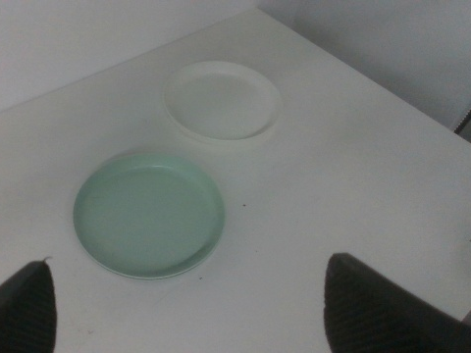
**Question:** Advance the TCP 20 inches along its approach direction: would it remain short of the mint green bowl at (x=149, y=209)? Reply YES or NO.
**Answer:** NO.

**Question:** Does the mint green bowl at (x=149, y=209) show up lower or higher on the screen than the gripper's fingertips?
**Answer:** Higher.

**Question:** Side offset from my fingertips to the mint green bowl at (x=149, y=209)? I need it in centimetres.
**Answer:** Left: 3.5 centimetres.

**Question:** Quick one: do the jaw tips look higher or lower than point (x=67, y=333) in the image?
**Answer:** Higher.

